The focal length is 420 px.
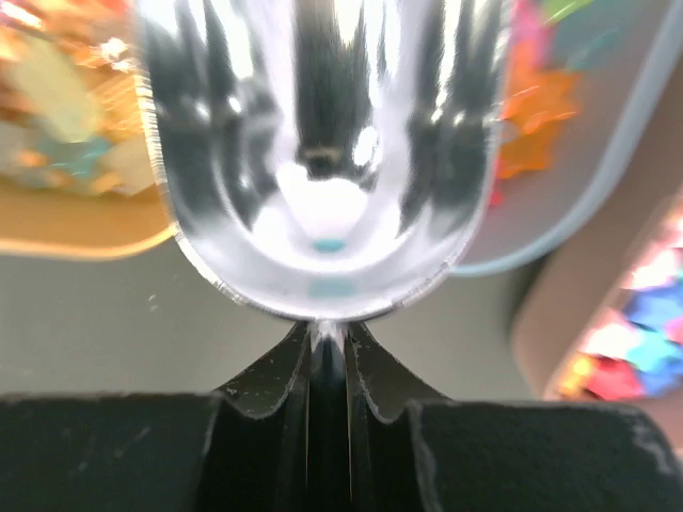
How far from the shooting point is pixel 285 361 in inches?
3.67

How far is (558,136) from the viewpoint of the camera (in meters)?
0.127

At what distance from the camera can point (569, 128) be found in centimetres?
12.4

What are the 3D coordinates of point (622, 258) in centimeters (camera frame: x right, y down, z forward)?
(8.9, 0.0, 13.1)

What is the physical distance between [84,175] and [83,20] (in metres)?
0.042

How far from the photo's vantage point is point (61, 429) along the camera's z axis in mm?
32

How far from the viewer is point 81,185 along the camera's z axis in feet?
0.417

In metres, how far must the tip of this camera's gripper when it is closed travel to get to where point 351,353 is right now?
0.052

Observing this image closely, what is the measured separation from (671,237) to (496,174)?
7.4cm

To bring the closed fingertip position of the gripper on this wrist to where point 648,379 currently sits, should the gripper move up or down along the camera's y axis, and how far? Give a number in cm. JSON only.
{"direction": "down", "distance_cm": 3.4}

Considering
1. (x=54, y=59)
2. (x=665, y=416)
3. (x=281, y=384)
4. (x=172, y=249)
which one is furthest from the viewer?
(x=665, y=416)

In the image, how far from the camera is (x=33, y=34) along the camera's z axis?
4.48 inches

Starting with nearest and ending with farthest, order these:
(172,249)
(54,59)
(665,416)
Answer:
1. (54,59)
2. (172,249)
3. (665,416)

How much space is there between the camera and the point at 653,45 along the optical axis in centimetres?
10.1

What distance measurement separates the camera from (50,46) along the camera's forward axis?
114 millimetres

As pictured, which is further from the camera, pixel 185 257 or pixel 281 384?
pixel 185 257

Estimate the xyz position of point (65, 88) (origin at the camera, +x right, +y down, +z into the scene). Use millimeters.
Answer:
(-78, -48, 116)

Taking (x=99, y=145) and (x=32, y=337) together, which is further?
(x=32, y=337)

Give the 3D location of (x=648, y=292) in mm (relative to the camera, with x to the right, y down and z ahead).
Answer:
(123, 13, 165)

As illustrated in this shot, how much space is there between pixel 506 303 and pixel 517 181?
2.66 inches

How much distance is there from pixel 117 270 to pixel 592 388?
0.215 meters

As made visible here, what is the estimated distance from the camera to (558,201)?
0.121 meters

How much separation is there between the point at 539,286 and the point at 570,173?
0.061 meters

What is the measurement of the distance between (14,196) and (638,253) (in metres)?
0.188

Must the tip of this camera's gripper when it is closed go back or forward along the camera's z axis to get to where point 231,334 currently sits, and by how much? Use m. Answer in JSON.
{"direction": "forward", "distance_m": 0.035}

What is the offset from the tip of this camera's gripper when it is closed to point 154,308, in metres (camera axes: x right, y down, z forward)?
(-0.075, 0.001, 0.026)
